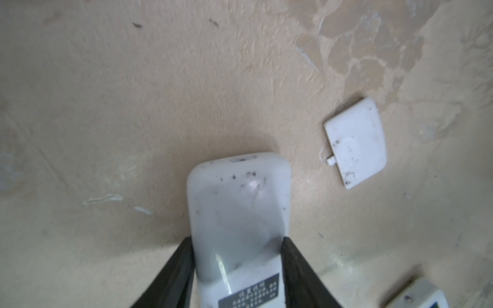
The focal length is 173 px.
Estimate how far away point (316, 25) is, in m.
0.088
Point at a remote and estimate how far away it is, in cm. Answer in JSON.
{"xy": [237, 213], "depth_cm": 8.2}
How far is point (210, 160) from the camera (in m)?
0.092
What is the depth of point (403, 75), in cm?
10.8
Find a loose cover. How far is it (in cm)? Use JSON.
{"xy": [356, 145], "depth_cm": 10.7}
